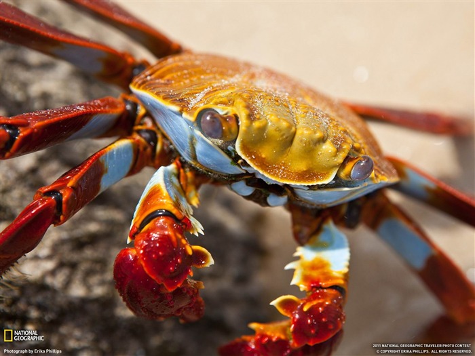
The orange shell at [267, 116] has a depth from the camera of 0.16 m.
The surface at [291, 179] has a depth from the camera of 0.16 m.
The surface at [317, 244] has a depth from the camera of 0.20 m.
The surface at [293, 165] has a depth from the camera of 0.17 m.
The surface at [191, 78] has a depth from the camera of 0.19 m.
